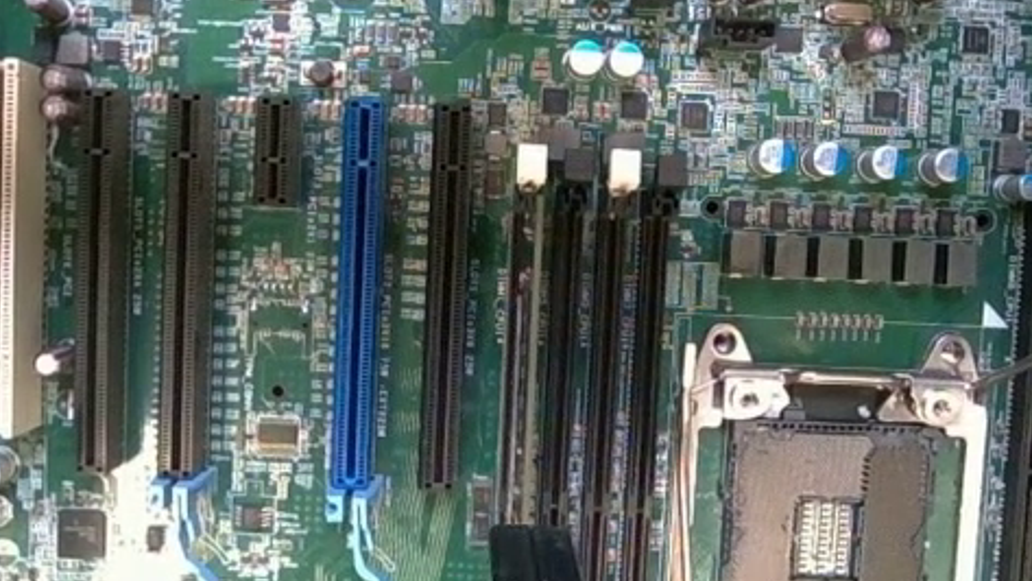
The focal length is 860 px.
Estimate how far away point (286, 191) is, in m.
0.201
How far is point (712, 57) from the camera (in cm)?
20.5
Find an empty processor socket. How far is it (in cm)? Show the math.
Pixel: (830, 523)
Endpoints: (732, 524), (923, 540)
Apparent size = √((923 − 732)² + (540 − 524)²) = 192 px
Real size ≈ 4.8 cm
Distance from the camera = focal length × real size ÷ apparent size = 860 × 4.8 ÷ 192 = 21.5 cm
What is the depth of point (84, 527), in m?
0.210
